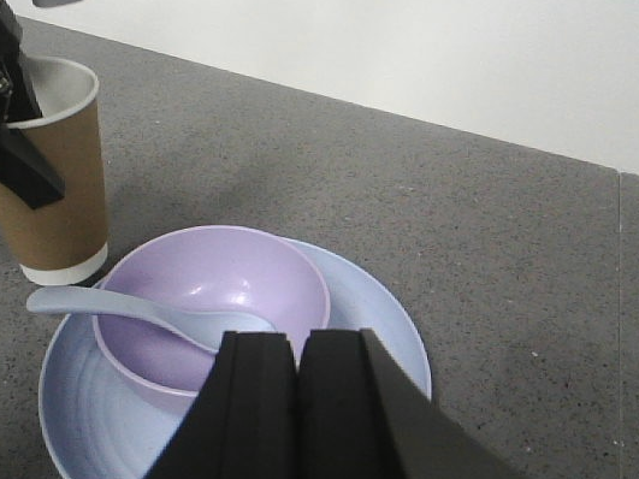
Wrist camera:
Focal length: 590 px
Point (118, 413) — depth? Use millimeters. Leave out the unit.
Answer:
340
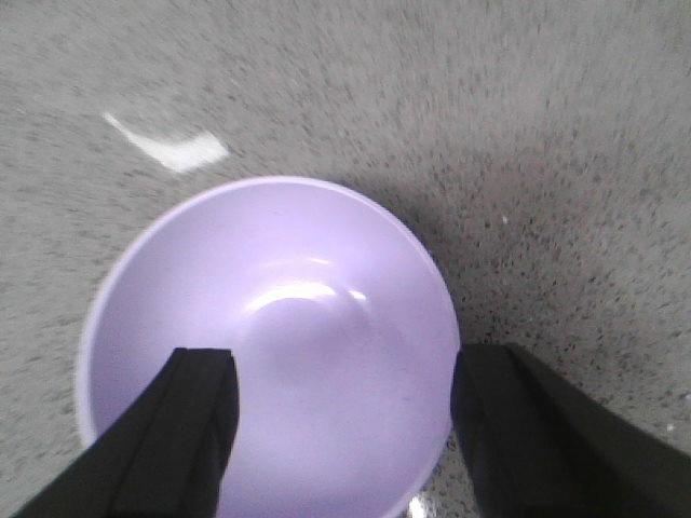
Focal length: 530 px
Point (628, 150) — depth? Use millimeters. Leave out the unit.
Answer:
273
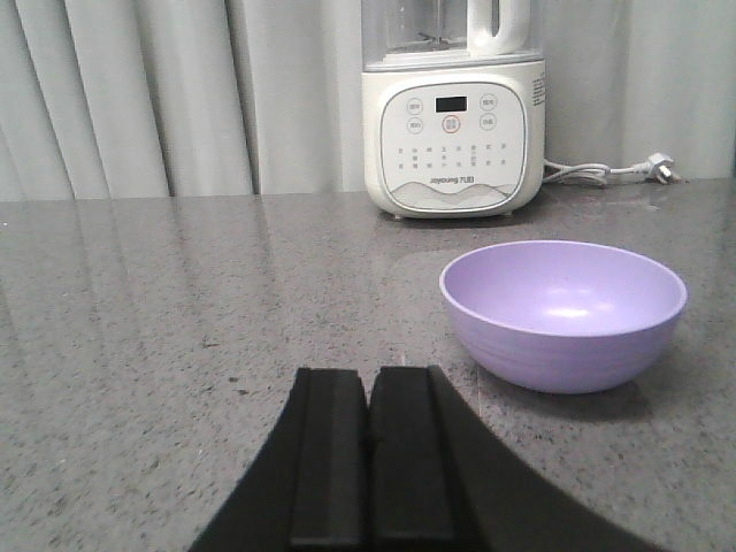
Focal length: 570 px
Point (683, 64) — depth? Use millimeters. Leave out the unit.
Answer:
716
